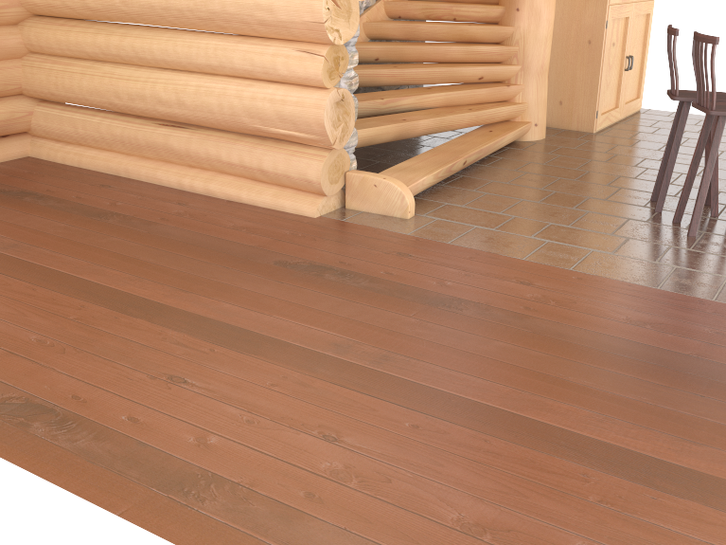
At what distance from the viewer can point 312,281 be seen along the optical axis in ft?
15.5

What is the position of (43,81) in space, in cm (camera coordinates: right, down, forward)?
(-266, -159, 700)

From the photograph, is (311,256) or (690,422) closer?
(690,422)

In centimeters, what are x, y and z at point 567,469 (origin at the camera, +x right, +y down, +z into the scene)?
(74, 71, 305)

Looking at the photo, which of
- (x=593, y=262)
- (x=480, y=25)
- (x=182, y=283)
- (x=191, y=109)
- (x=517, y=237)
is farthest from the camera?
(x=480, y=25)

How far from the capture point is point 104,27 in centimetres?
657

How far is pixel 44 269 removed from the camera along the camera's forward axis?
4828 millimetres

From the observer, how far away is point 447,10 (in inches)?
322

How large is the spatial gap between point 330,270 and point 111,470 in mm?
2114

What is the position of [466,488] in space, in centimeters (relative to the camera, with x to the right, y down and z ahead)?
(36, 75, 294)

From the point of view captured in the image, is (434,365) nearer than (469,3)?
Yes

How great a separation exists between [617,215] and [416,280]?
2.04 metres

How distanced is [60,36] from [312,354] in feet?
14.1

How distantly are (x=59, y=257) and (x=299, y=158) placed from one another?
1728 millimetres

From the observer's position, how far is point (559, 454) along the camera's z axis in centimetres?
315

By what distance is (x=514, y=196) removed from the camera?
6.44 m

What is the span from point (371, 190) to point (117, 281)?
6.48ft

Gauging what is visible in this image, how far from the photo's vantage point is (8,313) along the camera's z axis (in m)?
4.26

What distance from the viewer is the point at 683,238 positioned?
18.2 ft

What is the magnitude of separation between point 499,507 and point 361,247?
2642 mm

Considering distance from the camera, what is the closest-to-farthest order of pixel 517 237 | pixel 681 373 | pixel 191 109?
1. pixel 681 373
2. pixel 517 237
3. pixel 191 109

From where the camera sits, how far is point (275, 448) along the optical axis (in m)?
3.16

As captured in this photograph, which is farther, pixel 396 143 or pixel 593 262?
pixel 396 143
